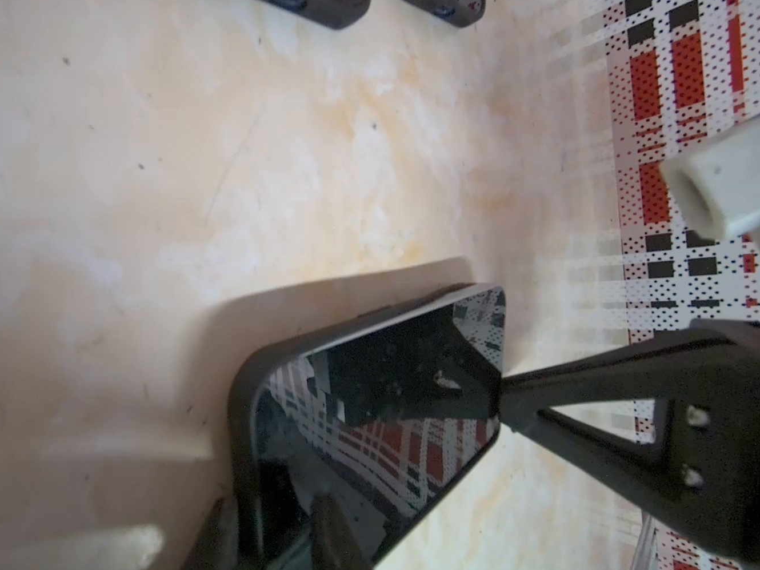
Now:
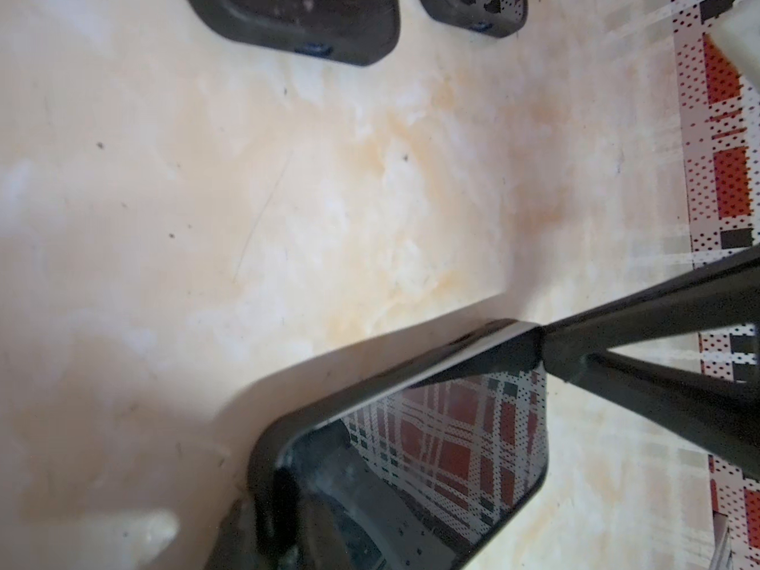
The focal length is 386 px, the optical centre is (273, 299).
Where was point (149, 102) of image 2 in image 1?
[119, 24]
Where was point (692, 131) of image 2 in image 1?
[621, 145]
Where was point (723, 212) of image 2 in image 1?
[647, 219]
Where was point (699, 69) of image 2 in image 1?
[627, 89]
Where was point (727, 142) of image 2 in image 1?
[650, 155]
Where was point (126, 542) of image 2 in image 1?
[87, 486]
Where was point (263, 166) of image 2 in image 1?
[236, 111]
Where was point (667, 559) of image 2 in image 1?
[603, 534]
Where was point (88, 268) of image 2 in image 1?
[50, 188]
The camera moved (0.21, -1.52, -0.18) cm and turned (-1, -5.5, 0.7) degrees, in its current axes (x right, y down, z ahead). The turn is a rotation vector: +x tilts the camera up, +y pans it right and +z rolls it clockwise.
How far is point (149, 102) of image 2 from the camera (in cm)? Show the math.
Match in image 1: (119, 24)
Lens distortion: small, but non-square pixels can throw off triangulation
Depth by eye ~ 8.8 cm
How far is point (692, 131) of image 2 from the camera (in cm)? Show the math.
Match in image 1: (621, 145)
Lens distortion: small, but non-square pixels can throw off triangulation
Depth by eye ~ 42.8 cm
